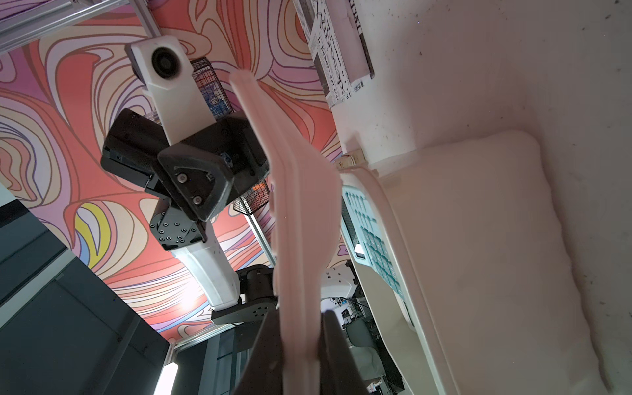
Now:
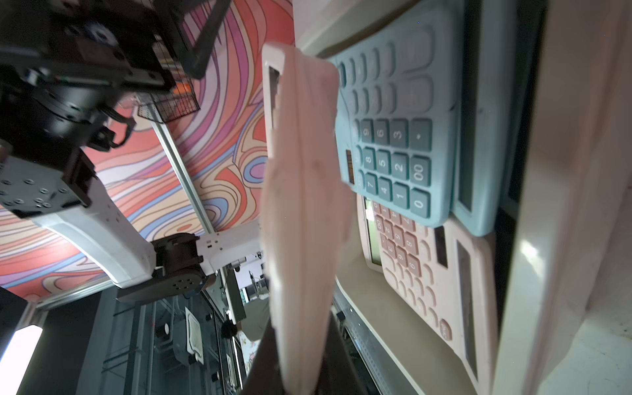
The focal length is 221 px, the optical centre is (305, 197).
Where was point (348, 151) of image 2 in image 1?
[363, 243]
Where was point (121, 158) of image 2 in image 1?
[224, 235]
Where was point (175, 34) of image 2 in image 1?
moved
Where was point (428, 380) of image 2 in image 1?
out of view
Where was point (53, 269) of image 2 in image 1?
[184, 319]
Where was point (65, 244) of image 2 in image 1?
[191, 300]
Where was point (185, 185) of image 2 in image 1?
[265, 250]
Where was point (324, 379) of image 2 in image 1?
on the gripper
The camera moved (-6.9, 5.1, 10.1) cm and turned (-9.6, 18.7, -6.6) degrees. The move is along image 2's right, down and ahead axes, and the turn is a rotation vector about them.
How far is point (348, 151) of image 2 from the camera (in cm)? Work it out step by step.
Same point in image 1: (363, 243)
Lens distortion: small
With the camera's turn undone = (363, 243) rotated by (9.6, -18.7, 6.6) degrees = (286, 206)
Shift in x = 286 − 348 = -62 px
Pixels from centre = 286 − 305 = -19 px
Depth = (focal length × move right − pixels from centre × move ahead) ÷ shift = (221 × (-6.9) − (-19) × 10.1) ÷ (-62) = (-1524.9 − (-191.9)) ÷ (-62) = -1333 ÷ (-62) = 21.5 cm
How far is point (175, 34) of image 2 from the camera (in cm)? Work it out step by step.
Same point in image 1: it moved, so can't triangulate
Depth by eye ≈ 21.4 cm
